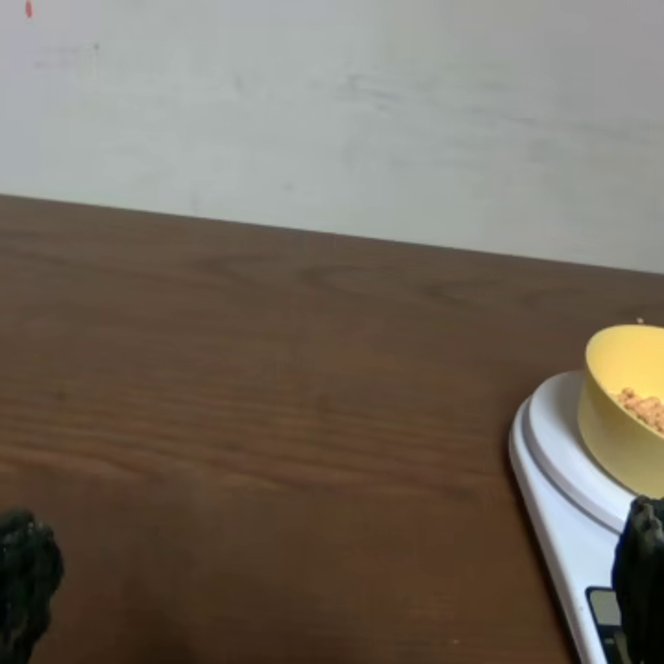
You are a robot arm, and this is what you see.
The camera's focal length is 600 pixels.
Q: How far ahead of your fingertips is the white scale at column 576, row 500, counting only the way the gripper faces?
A: about 16.5 centimeters
Q: Give me the side offset to the pale yellow bowl at column 644, row 358, measured from the fingertips.
A: 18.4 centimeters to the right
Q: If the end effector travels 50 centimeters straight along where it's pointed, does it stop short of the pale yellow bowl at column 644, row 358?
A: no
Q: Which way is the white scale at column 576, row 500 from the gripper, left or right?
A: right
